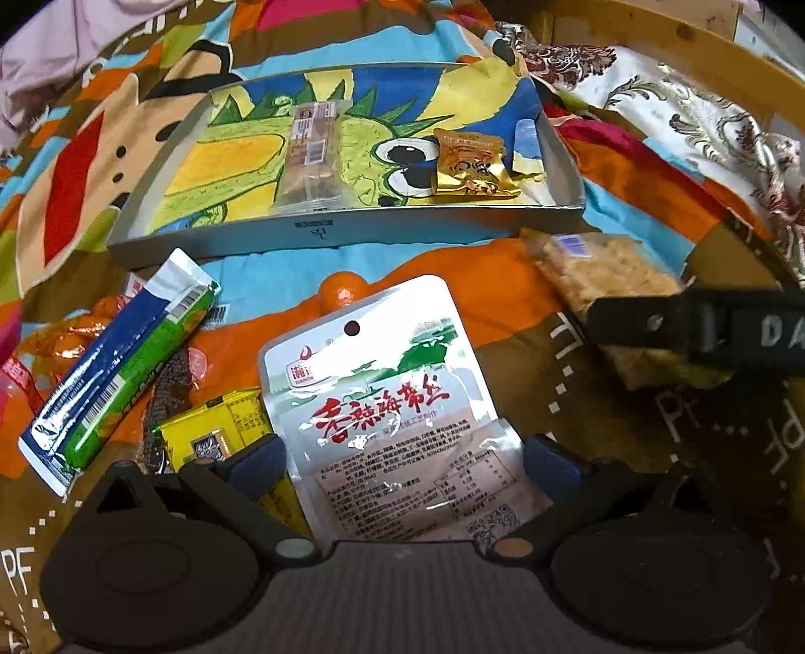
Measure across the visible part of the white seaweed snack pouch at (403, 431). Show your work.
Actual size ≈ 8.7 cm
Edge pixels: (294, 484), (489, 390)
Size in pixels = √((489 − 294)² + (484 − 390)²) = 216 px
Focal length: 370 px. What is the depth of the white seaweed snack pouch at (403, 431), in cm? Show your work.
Depth = focal length × actual size ÷ size in pixels = 370 × 8.7 ÷ 216 = 14.9 cm
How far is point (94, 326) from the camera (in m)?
0.180
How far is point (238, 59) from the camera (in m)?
0.330
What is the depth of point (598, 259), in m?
0.166
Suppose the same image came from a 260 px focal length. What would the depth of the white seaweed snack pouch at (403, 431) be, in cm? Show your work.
Depth = focal length × actual size ÷ size in pixels = 260 × 8.7 ÷ 216 = 10.5 cm
